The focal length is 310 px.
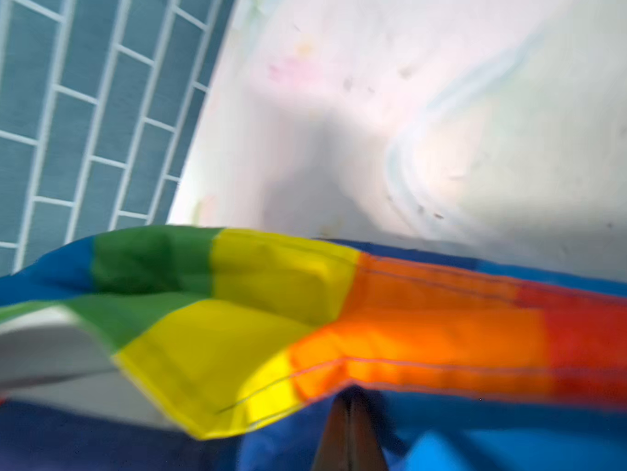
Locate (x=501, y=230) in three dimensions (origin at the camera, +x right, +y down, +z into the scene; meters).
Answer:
(0.065, -0.002, 0.101)

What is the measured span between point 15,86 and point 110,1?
124mm

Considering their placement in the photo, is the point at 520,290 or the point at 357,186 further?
the point at 357,186

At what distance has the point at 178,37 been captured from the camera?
383 mm

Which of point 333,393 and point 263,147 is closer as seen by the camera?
point 333,393

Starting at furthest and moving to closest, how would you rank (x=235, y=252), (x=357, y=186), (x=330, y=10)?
(x=330, y=10) → (x=357, y=186) → (x=235, y=252)

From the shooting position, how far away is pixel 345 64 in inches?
7.08

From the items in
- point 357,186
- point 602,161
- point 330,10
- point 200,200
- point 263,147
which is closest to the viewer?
point 602,161

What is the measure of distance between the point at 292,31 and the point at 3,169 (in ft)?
1.159

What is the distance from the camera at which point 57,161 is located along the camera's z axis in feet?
1.277

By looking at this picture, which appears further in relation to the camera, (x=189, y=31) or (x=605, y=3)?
(x=189, y=31)

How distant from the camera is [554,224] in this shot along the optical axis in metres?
0.089

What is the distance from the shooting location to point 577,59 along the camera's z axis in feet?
0.295

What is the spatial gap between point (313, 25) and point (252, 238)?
0.528 feet

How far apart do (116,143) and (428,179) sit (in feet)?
1.353

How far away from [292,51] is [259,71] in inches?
2.00

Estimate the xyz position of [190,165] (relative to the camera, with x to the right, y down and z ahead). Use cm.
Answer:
(-14.1, -7.6, 37.7)

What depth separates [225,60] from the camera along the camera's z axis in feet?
1.101

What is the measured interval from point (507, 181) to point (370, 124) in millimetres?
75

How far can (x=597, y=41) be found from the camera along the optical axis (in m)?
0.086

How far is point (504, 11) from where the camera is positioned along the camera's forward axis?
0.110m

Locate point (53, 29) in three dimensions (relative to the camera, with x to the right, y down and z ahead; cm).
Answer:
(-25.5, -19.2, 33.4)

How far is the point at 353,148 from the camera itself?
16.4 cm
